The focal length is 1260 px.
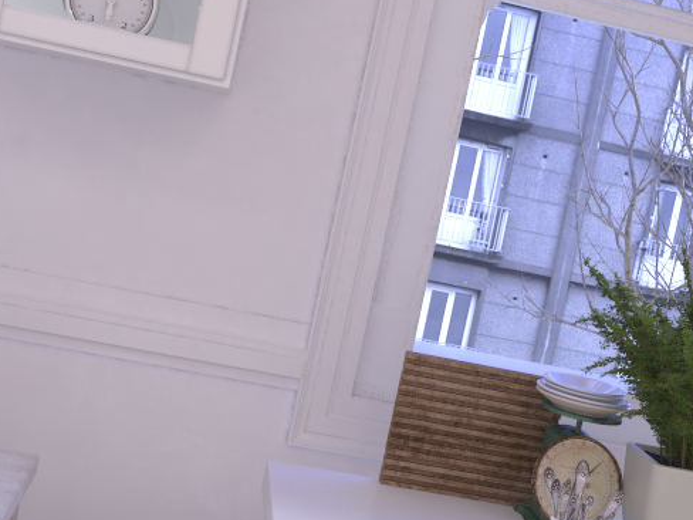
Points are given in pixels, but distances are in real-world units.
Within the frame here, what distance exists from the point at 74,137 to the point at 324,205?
492 millimetres

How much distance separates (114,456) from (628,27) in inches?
53.9

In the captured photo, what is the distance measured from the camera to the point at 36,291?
8.00 feet

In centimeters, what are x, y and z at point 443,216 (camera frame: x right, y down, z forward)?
(46, -20, 588)

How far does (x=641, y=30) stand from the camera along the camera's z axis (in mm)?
2627

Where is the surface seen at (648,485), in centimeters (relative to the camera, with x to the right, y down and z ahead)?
(48, 36, 199)

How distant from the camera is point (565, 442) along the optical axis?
2.11 m

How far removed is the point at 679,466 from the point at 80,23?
3.97 feet

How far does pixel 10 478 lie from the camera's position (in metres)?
2.13

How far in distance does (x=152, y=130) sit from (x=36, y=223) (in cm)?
28

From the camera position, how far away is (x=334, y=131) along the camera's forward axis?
246 centimetres

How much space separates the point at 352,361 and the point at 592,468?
0.59m

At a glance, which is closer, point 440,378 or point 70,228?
point 440,378

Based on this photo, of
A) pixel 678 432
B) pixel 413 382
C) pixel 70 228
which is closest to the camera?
pixel 678 432

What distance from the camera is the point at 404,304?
2.55 meters

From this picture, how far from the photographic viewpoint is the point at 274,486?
207 cm

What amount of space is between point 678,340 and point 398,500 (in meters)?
0.56

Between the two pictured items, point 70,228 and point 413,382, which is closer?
point 413,382

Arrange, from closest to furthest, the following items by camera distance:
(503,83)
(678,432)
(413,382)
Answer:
(678,432) → (413,382) → (503,83)

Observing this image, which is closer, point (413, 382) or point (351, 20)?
point (413, 382)

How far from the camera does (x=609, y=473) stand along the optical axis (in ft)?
6.92

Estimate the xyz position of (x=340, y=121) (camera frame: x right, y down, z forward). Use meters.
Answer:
(-0.01, -0.27, 2.46)

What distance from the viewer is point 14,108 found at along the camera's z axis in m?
2.40
